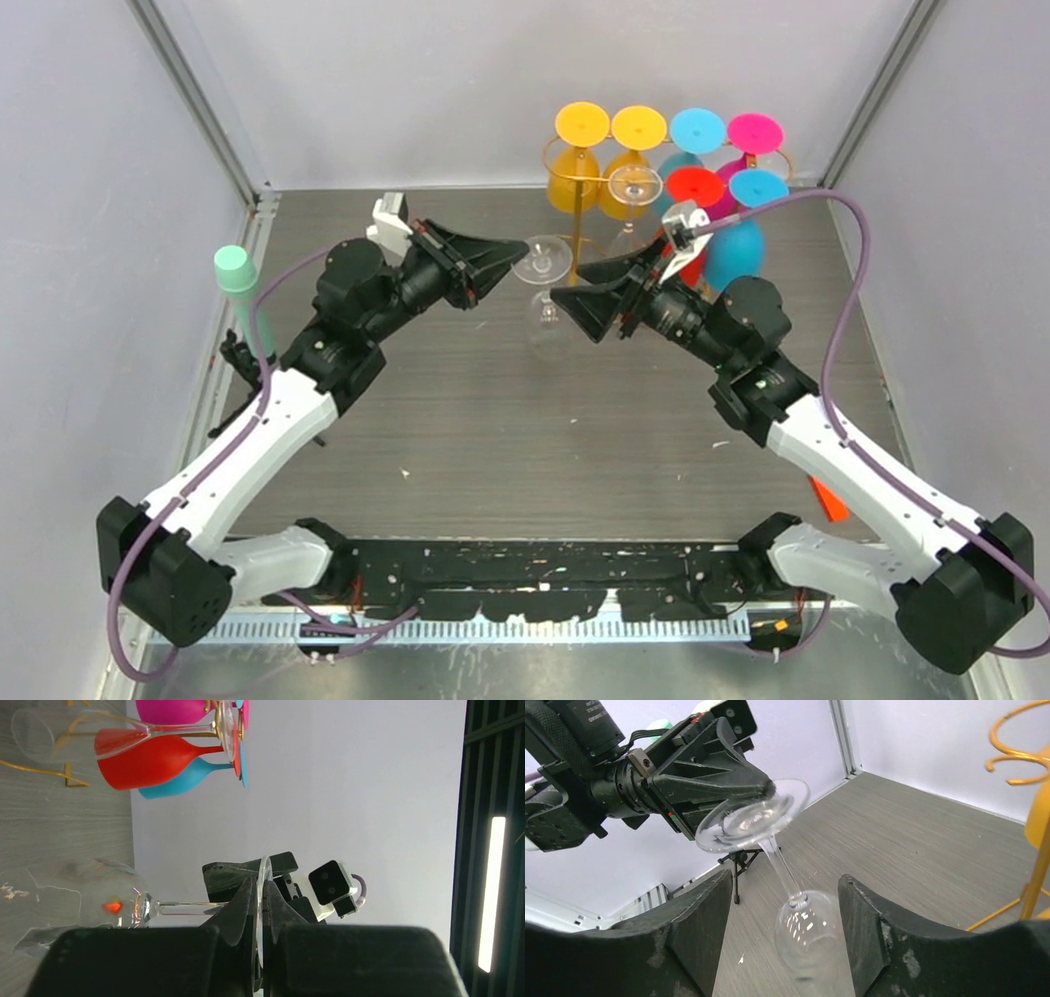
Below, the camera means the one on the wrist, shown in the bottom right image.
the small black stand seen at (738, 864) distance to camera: 27 inches.
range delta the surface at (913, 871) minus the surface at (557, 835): 10 inches.
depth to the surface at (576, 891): 27 inches.
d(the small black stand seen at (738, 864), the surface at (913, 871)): 16 inches.
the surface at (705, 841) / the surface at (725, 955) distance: 18 inches.
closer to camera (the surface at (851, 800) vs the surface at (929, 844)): The surface at (929, 844).
